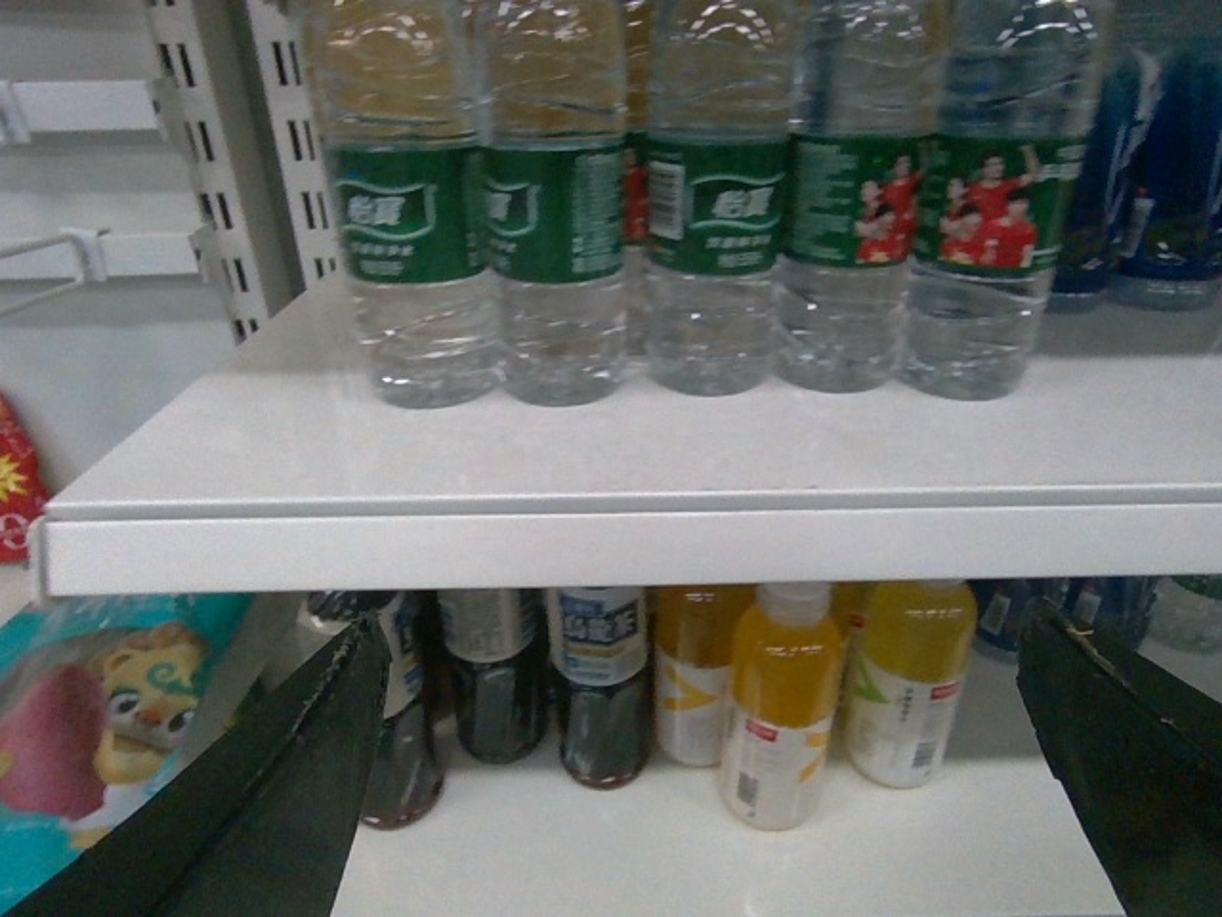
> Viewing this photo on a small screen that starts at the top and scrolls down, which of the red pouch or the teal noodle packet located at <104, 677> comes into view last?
the teal noodle packet
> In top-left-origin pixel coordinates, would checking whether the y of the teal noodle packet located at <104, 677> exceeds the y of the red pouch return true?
yes
